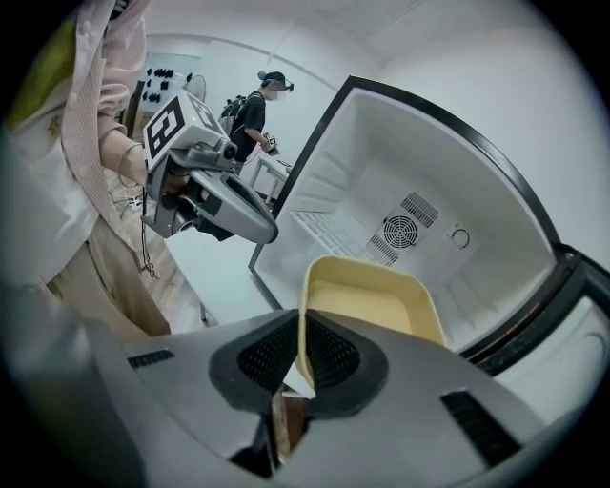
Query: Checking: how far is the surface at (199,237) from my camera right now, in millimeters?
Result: Approximately 365 mm.
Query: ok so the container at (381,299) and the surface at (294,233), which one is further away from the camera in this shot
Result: The surface at (294,233) is farther.
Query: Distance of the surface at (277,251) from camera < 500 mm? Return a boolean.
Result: True
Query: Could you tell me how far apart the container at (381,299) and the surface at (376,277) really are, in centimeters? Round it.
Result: 3 cm or so.
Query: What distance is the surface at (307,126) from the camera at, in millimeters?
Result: It's 1718 mm away.
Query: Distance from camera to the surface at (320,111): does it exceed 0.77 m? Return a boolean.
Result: True
